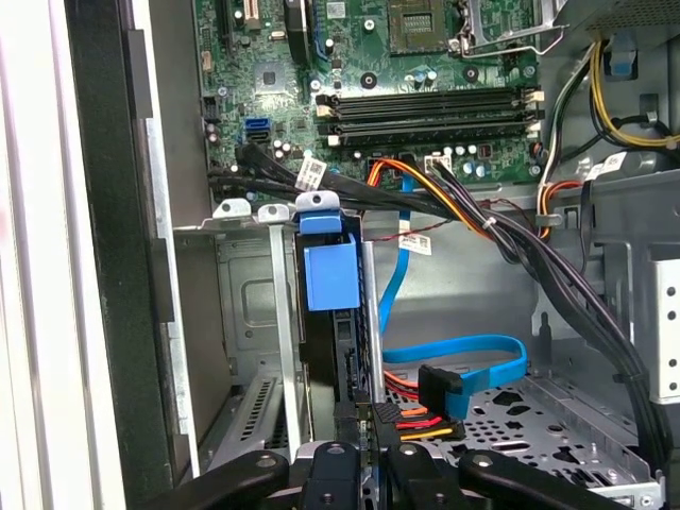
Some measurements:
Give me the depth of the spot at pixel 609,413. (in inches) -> Approximately 10.0 inches.
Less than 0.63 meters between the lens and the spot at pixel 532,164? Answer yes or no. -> Yes.
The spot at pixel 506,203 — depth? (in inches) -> The depth is 12.7 inches.
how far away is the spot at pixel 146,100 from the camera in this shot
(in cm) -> Somewhere near 15.5 centimeters.
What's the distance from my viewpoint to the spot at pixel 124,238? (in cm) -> It's 15.2 centimeters away.
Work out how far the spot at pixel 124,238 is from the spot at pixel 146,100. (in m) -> Best guess: 0.052 meters.
